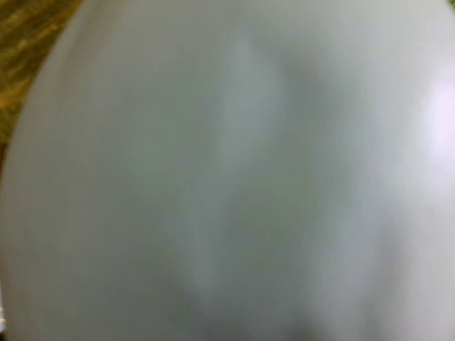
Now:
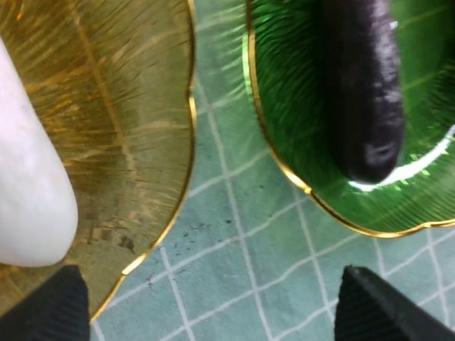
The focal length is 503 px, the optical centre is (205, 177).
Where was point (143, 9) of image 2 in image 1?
out of view
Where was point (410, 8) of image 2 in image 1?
out of view
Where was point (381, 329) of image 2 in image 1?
on the gripper
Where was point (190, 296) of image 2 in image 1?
out of view
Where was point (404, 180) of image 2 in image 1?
out of view
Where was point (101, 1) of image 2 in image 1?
out of view
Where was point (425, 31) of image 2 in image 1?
out of view
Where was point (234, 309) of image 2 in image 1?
out of view
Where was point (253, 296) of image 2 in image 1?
out of view
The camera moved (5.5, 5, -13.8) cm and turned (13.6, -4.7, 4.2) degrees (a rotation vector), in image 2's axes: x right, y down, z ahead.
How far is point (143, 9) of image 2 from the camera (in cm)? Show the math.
Match in image 1: out of view, so can't triangulate
Depth by eye: about 22.9 cm
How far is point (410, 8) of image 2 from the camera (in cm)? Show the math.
Match in image 1: out of view, so can't triangulate
Depth by eye: about 32.2 cm
